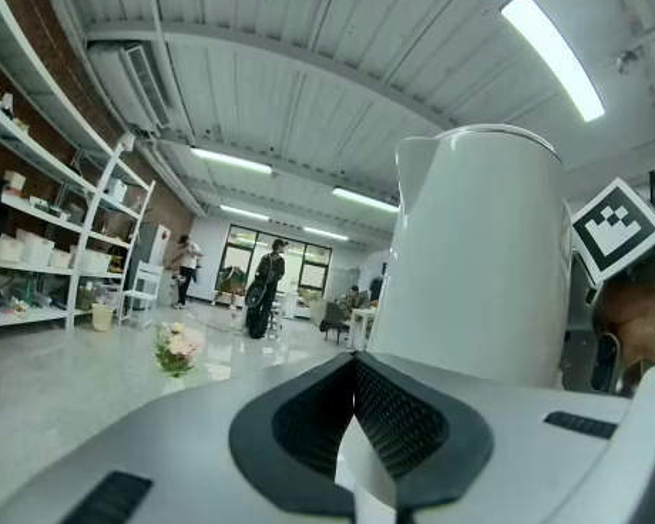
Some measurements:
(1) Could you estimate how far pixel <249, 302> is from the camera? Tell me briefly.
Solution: Roughly 3.67 m.
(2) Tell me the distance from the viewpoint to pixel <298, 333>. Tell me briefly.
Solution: Somewhere near 4.68 m.
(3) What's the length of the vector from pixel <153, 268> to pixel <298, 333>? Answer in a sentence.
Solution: That's roughly 3.06 m.
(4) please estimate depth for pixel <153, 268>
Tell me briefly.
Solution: Estimated at 2.84 m.
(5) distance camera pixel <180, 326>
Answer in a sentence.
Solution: It's roughly 0.65 m from the lens.
